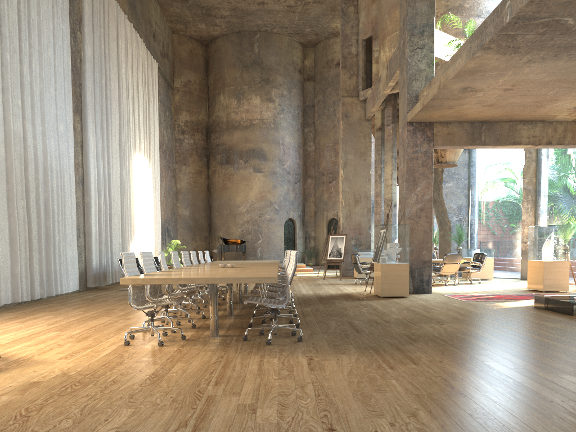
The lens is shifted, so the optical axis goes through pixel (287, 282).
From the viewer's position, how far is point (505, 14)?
622 cm

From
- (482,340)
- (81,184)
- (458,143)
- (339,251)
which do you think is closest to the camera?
(482,340)

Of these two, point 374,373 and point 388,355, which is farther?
point 388,355

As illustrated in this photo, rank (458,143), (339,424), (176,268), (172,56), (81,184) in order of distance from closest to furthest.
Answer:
(339,424), (176,268), (458,143), (81,184), (172,56)

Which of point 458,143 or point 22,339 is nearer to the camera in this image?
point 22,339

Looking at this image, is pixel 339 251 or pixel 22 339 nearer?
pixel 22 339

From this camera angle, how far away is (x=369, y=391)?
3.60m

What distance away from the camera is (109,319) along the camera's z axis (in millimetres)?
7465

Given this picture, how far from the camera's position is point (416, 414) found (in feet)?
10.2

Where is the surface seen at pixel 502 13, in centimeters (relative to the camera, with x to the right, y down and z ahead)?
(273, -344, 631)

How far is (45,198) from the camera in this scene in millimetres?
10457

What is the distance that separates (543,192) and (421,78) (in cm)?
2170

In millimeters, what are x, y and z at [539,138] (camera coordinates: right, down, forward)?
(5654, -3239, 11104)

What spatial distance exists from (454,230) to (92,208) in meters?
12.0

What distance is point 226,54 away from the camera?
24.3 m

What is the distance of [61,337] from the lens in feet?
19.6

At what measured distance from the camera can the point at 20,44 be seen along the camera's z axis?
9.54 meters

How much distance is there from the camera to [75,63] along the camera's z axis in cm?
1246

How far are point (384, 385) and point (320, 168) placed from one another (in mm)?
22881

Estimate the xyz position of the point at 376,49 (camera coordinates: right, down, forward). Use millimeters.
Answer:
(3035, -7985, 16937)

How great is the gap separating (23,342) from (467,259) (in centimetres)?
1368

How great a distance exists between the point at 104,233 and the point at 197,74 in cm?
1443

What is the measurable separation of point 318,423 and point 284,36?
25.0m
